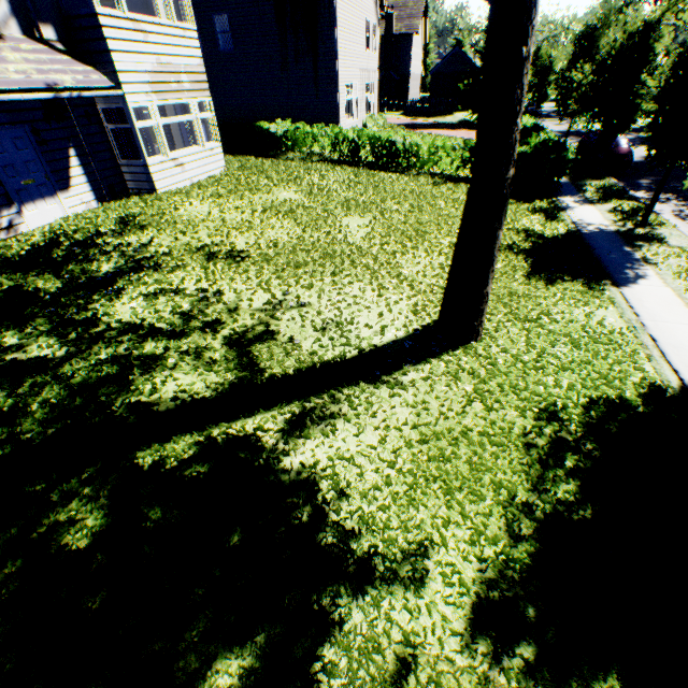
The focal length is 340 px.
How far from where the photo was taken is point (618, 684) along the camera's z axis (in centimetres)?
284

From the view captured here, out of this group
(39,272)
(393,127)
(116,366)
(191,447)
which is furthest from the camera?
(393,127)

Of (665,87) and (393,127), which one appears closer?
(665,87)

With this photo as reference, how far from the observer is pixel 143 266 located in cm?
756

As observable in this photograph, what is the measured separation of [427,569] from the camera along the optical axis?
134 inches

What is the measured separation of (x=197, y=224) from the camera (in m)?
9.92

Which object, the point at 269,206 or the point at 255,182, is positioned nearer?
the point at 269,206

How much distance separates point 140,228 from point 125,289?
3.31 meters

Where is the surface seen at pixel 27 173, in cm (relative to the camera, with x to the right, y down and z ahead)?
(-814, -438, 884)

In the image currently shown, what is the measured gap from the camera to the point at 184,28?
1142 cm

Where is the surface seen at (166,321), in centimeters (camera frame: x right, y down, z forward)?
(-310, -38, 600)

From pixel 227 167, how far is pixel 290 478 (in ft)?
49.3

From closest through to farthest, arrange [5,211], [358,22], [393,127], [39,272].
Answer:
[39,272], [5,211], [358,22], [393,127]

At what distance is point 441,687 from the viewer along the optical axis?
8.91 ft

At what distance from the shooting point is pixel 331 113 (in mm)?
19969

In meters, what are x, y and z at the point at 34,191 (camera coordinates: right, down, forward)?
(-8.14, -4.01, 9.06)

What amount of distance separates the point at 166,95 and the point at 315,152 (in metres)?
8.62

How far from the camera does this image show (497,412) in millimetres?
5160

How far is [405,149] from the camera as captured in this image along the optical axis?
1650 cm

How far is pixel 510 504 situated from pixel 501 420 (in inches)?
51.2

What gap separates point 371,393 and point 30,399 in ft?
14.8

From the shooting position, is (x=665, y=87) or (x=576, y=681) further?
(x=665, y=87)

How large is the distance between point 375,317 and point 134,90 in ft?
33.4
